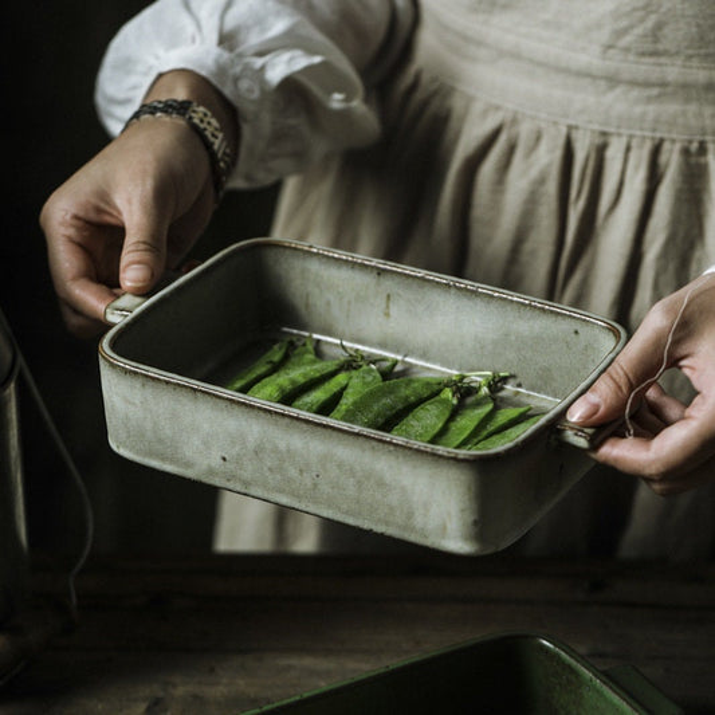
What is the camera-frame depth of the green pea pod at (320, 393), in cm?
111.5
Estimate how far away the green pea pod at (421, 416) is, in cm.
108.8
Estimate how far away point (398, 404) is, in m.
1.098
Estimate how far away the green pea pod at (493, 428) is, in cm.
109.0
